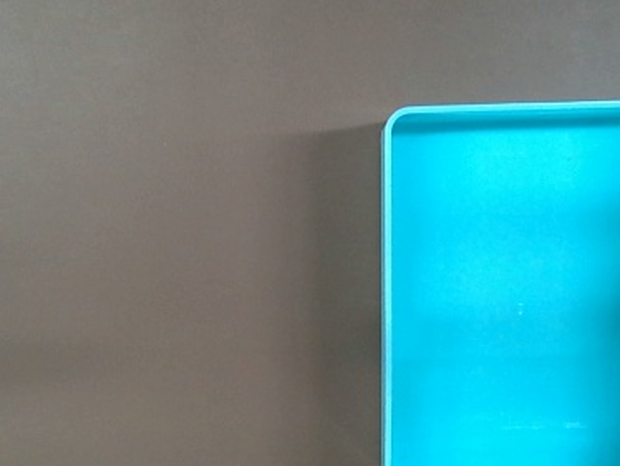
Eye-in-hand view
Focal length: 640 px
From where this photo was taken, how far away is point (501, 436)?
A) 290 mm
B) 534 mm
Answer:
B
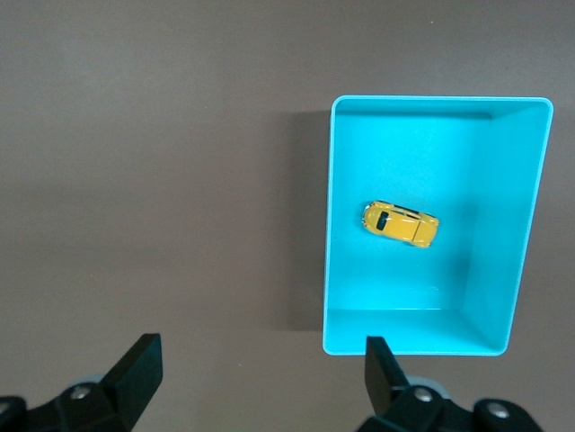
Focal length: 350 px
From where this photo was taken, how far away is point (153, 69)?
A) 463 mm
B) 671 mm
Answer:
A
